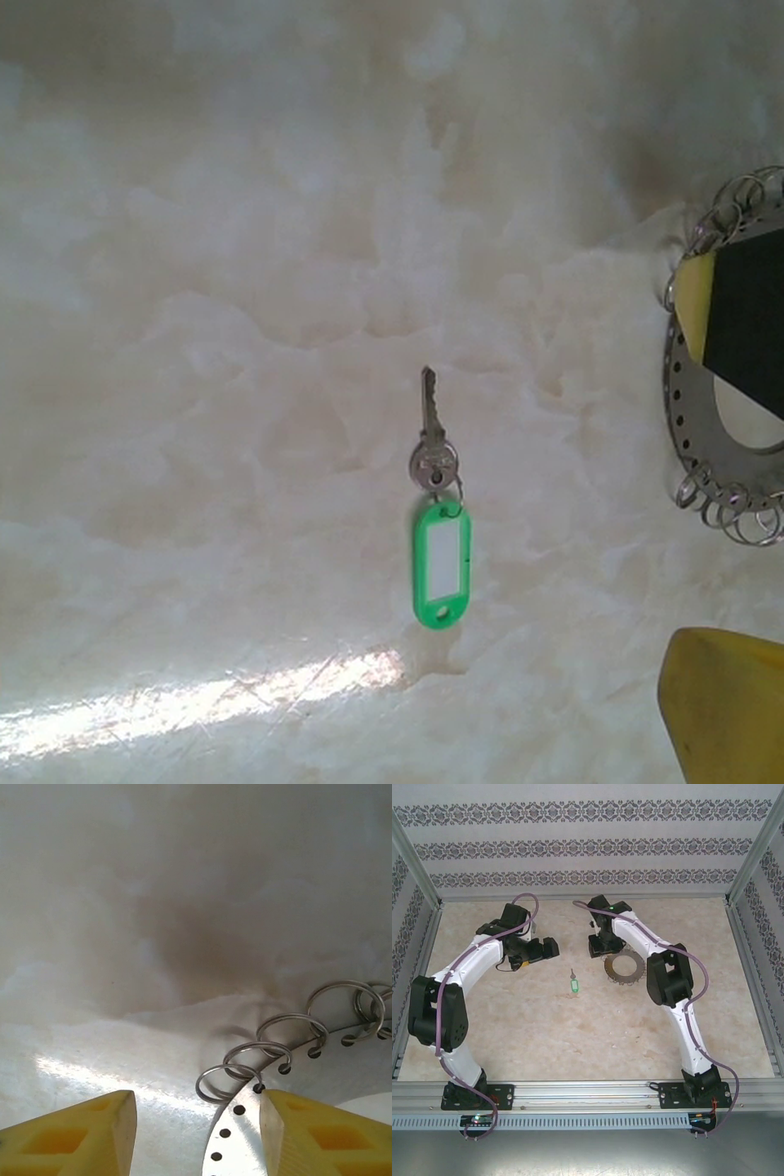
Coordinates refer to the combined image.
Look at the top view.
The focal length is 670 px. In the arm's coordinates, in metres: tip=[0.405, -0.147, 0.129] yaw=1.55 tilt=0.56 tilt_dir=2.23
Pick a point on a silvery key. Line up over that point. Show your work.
Silvery key: pixel (431, 427)
Where the gripper would land: (153, 490)
Error right in the image ≈ 0.094 m
Error up in the image ≈ 0.013 m
Image right, in the arm's axes = (cos(yaw), sin(yaw)) = (cos(1.55), sin(1.55)) = (0.021, 1.000)
Image up, in the arm's axes = (-sin(yaw), cos(yaw)) = (-1.000, 0.021)
Move = error right × image right + error up × image up = 0.094 × (0.021, 1.000) + 0.013 × (-1.000, 0.021) = (-0.011, 0.094) m
Goal = tip + move = (0.405, -0.147) + (-0.011, 0.094) = (0.394, -0.053) m
Distance to move = √((-0.011)² + 0.094²) = 0.095 m
Lined up already (within 0.02 m)? 0.095 ≥ 0.02, so no
